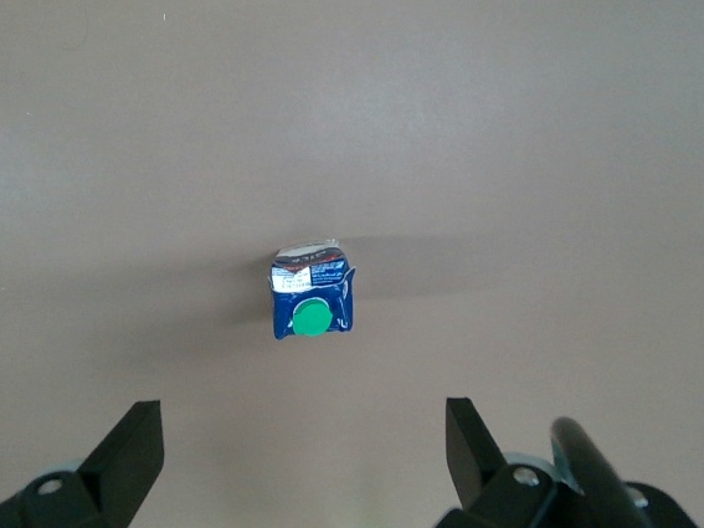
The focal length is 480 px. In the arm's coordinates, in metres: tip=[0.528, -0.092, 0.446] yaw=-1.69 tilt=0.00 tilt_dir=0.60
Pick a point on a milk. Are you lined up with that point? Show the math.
Milk: pixel (312, 293)
Going straight down, the gripper lands at: (321, 268)
Gap right in the picture ≈ -0.008 m
Gap up in the picture ≈ -0.021 m
Picture right, in the arm's axes = (cos(yaw), sin(yaw)) = (cos(-1.69), sin(-1.69)) = (-0.119, -0.993)
Picture up, in the arm's axes = (-sin(yaw), cos(yaw)) = (0.993, -0.119)
Move = gap right × picture right + gap up × picture up = -0.008 × (-0.119, -0.993) + (-0.021) × (0.993, -0.119) = (-0.020, 0.010) m
Goal = tip + move = (0.528, -0.092) + (-0.020, 0.010) = (0.508, -0.082) m
Length of the move = √((-0.020)² + 0.010²) = 0.022 m
Lined up (within 0.02 m)? 0.022 ≥ 0.02, so no
